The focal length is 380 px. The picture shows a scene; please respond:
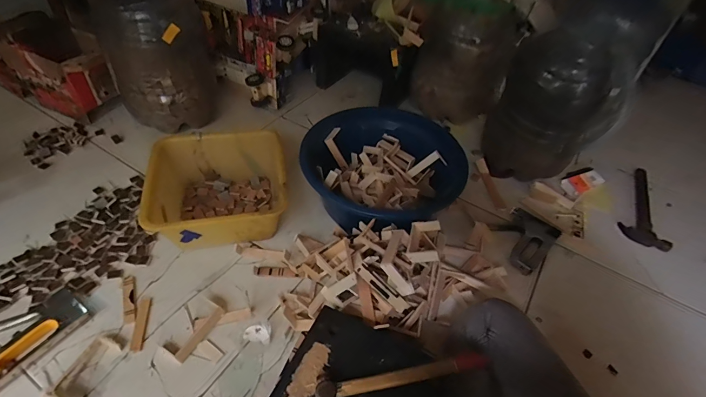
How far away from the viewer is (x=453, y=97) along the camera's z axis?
3.580 feet

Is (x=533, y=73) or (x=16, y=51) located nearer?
(x=533, y=73)

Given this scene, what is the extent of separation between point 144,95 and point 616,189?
1.220 meters

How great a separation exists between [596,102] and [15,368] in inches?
49.08

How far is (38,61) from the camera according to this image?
93.3 centimetres

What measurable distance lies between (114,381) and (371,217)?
500 mm

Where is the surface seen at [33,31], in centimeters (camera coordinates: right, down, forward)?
(-78.8, -41.1, 93.8)

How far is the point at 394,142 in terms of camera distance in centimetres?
95.5

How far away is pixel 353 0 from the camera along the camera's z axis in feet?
3.930

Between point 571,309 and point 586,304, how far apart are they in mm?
39

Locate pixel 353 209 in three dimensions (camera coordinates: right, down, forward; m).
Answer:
(0.001, 0.020, 0.722)

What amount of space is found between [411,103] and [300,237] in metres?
0.571

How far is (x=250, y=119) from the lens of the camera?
1.218 metres

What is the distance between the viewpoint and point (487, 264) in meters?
0.793

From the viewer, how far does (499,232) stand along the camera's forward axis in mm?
877

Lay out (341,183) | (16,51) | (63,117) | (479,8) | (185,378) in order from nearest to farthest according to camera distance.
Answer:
(185,378)
(341,183)
(16,51)
(63,117)
(479,8)

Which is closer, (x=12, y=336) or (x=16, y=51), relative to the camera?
(x=12, y=336)

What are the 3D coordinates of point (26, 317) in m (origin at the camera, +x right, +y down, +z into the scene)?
(-0.568, 0.207, 0.663)

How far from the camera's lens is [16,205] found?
0.823m

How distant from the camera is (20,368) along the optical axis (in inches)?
23.94

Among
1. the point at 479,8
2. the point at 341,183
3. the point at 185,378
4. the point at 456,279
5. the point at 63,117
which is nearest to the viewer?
the point at 185,378

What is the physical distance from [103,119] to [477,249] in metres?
1.023

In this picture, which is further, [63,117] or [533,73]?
[63,117]
